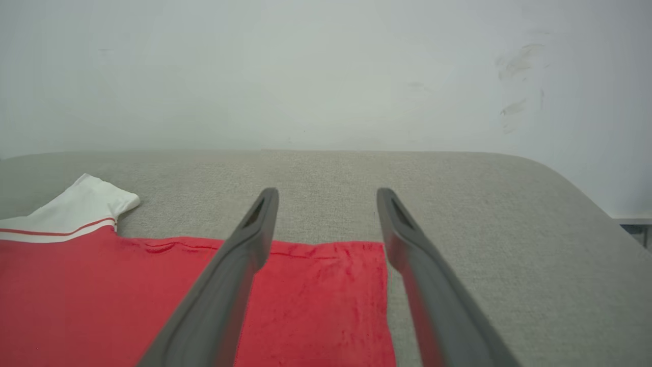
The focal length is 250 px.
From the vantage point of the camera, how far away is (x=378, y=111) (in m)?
0.526

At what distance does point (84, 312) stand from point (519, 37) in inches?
27.32

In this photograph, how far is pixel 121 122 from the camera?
59.5 cm

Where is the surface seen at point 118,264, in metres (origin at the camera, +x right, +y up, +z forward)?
(-0.191, -0.079, 0.224)

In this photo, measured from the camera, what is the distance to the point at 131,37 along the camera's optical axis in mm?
486

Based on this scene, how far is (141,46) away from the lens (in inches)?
19.48

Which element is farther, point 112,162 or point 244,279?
point 112,162

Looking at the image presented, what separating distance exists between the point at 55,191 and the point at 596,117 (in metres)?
0.972

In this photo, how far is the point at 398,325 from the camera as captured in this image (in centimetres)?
17.9

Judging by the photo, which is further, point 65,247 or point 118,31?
point 118,31

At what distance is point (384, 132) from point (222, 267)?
20.80 inches

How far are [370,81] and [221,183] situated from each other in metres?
0.346

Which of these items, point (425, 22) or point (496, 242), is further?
point (425, 22)

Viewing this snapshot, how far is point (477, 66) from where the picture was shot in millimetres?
461

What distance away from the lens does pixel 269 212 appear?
0.291 feet

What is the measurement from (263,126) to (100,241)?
0.385 meters

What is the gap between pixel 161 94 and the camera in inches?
21.53

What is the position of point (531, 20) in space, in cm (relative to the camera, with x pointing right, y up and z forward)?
(36.0, 27.8, 41.2)

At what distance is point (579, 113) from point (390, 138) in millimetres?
384

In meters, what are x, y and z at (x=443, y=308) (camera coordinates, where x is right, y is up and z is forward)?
(0.030, -0.032, 0.062)

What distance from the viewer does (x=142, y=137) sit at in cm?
61.3

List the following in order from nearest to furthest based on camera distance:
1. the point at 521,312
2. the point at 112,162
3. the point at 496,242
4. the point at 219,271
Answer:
the point at 219,271 < the point at 521,312 < the point at 496,242 < the point at 112,162

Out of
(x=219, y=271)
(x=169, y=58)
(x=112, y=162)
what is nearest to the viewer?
(x=219, y=271)
